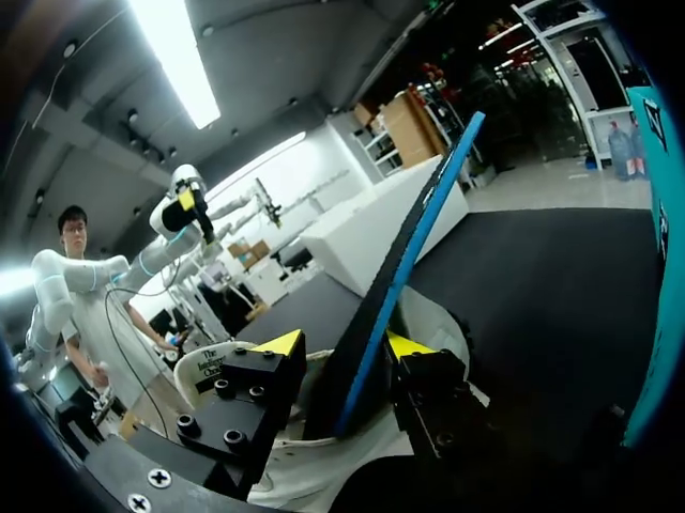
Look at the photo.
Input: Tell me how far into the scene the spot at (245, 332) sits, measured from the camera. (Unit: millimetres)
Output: About 641 millimetres.
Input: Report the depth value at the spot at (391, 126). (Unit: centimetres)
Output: 320.8 centimetres, roughly.
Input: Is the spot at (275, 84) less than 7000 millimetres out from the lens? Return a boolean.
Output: True
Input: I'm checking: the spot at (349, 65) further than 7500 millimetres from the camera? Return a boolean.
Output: False
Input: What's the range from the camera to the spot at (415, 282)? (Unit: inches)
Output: Close to 14.1 inches.
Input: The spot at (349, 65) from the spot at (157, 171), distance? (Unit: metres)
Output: My estimate is 3.823 metres.
